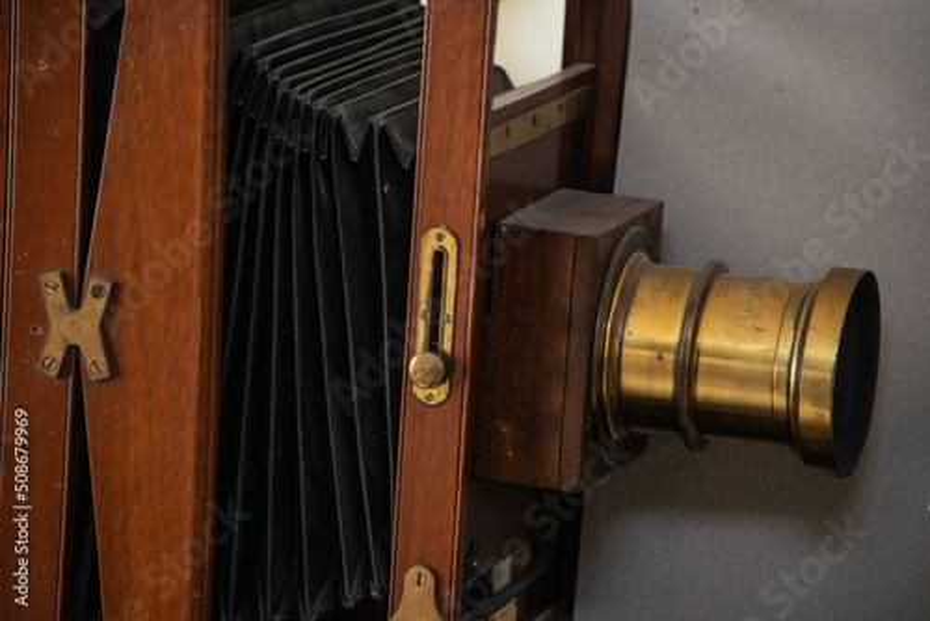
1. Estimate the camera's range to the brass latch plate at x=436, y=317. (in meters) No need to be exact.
Close to 0.87 m.
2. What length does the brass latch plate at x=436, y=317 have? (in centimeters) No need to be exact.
It's about 8 cm long.
